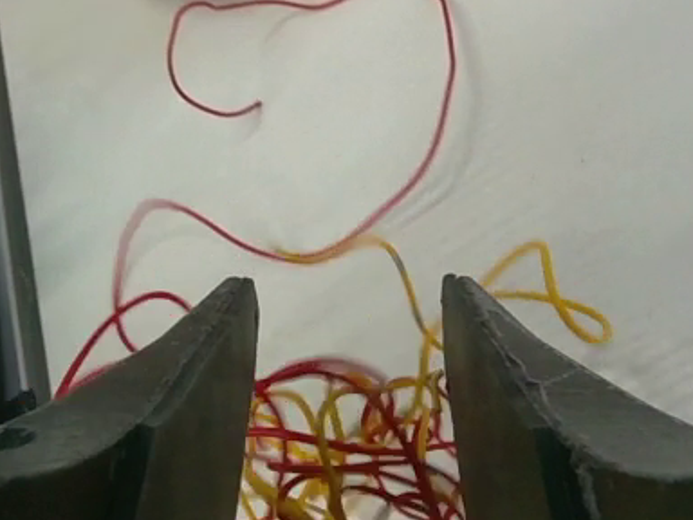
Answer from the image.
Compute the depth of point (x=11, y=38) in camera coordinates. approx. 43.1 cm
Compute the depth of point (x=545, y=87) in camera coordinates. approx. 25.2 cm
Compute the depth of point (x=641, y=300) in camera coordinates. approx. 21.2 cm
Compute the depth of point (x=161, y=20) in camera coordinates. approx. 36.8 cm
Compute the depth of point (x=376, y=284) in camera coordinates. approx. 25.6 cm
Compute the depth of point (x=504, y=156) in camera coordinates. approx. 25.0 cm
